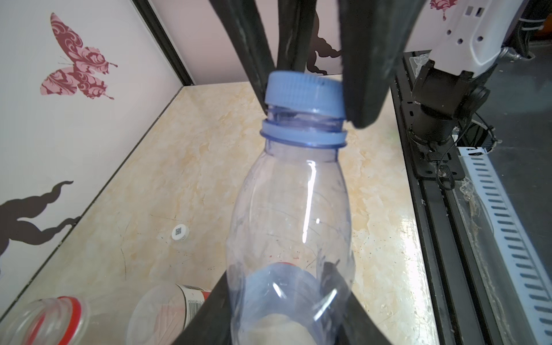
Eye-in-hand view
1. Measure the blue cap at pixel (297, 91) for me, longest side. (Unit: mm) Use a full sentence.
From one end to the other, the blue cap at pixel (297, 91) is roughly 25 millimeters.
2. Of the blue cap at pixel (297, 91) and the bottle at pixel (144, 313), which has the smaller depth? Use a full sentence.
Of the bottle at pixel (144, 313) and the blue cap at pixel (297, 91), the one nearer the lens is the blue cap.
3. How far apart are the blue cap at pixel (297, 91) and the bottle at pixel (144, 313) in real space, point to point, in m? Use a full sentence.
The Euclidean distance from the blue cap at pixel (297, 91) to the bottle at pixel (144, 313) measures 0.201 meters.
